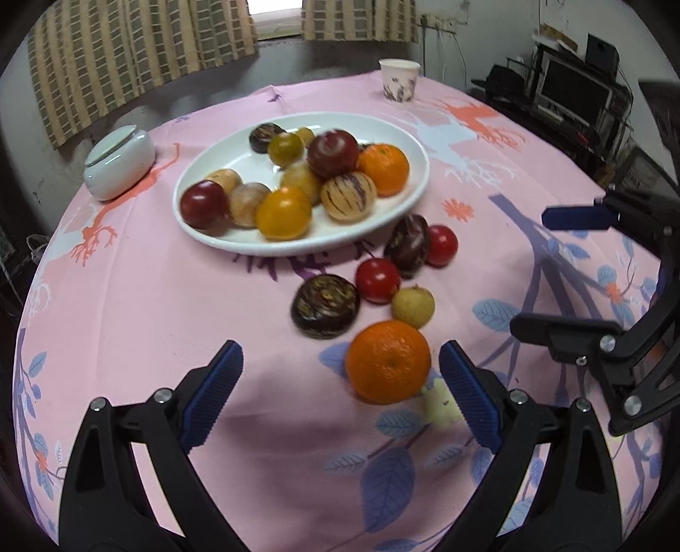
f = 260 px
Operator: Pixel (343,104) — depth in cm?
Robot: 39.8 cm
Operator: How far apart, point to point, are pixel (239,394) and pixel (442,176) in cm?
Robot: 28.0 cm
Operator: Camera-to-pixel (489,166) range in cm?
Robot: 27.6 cm
Operator: What's the camera's distance to pixel (420,96) in cm?
Robot: 43.7 cm
